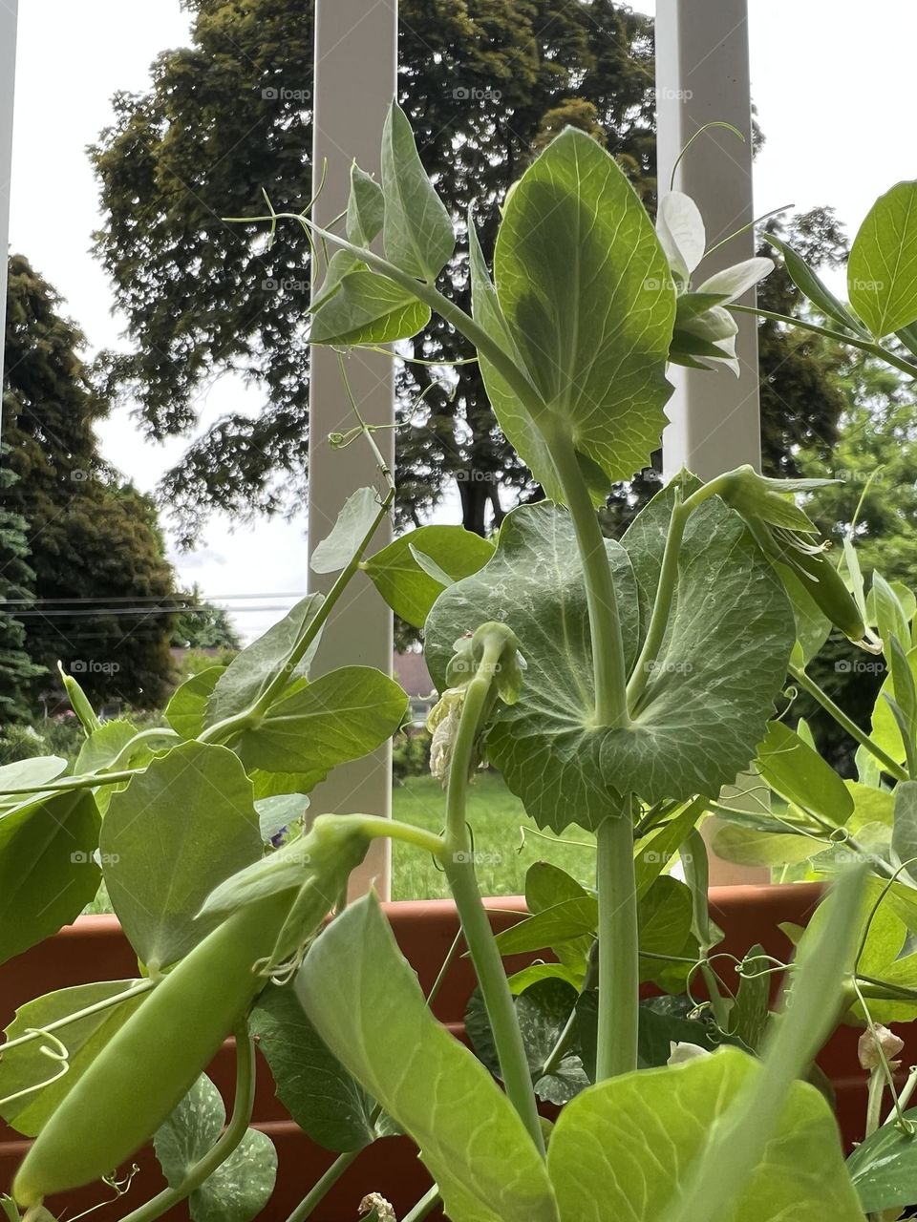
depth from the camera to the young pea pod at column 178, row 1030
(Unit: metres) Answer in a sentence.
From where the picture was taken, the young pea pod at column 178, row 1030 is about 0.173 m away.

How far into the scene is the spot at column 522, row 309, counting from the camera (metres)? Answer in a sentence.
Relative to the camera, the spot at column 522, row 309 sits at a depth of 0.233 m.

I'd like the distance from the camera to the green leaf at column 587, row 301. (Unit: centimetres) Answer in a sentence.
The green leaf at column 587, row 301 appears at a camera distance of 23.1 cm.

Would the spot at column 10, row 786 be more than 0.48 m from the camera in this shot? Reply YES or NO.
NO

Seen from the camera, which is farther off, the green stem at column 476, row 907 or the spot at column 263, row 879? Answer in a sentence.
Of the green stem at column 476, row 907 and the spot at column 263, row 879, the more remote from the camera is the green stem at column 476, row 907.

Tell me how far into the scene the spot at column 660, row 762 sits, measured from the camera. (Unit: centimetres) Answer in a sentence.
The depth of the spot at column 660, row 762 is 23.9 cm.

